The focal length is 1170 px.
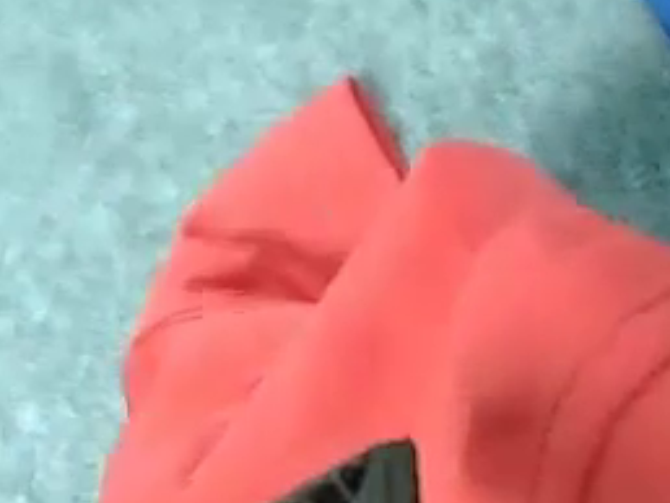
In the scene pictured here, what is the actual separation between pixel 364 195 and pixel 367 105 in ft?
0.081

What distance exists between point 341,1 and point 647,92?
8.9 cm

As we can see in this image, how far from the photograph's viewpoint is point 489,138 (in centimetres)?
30.4

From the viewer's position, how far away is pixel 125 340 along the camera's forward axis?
0.347 metres

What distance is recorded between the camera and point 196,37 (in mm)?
343

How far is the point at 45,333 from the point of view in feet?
1.180

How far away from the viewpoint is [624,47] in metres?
0.289

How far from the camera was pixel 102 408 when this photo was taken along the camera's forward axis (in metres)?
0.350

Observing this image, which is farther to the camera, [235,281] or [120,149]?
[120,149]

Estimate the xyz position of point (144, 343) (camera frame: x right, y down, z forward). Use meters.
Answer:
(-0.048, 0.023, 0.306)

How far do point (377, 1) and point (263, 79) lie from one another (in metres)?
0.039

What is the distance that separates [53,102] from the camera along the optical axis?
36.2 centimetres

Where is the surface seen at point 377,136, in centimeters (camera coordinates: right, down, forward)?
(1.1, -3.1, 31.2)

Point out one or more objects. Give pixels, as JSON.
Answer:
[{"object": "crumpled red shirt", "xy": [520, 379]}]

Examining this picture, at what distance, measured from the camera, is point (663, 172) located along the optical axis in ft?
0.929

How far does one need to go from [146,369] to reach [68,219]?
0.238ft

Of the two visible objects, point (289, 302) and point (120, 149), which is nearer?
point (289, 302)
